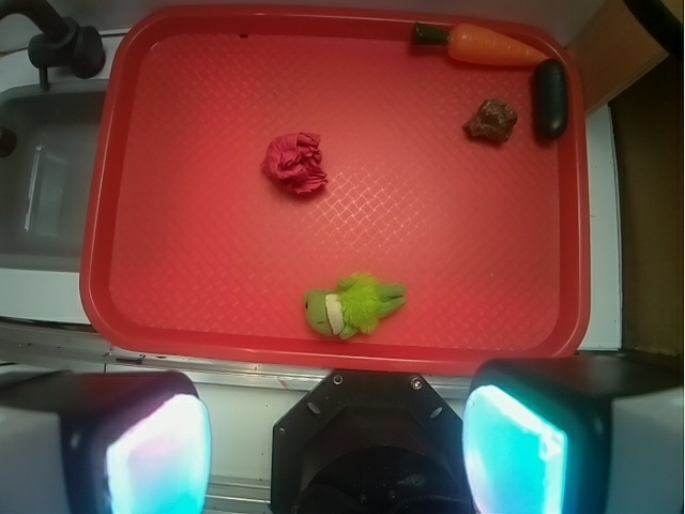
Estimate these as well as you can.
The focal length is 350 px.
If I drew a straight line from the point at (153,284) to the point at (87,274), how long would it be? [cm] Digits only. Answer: 5.4
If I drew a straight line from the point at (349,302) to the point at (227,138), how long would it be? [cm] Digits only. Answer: 18.0
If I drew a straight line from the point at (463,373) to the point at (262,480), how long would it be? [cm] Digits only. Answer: 18.9
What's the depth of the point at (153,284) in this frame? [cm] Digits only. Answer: 30.0
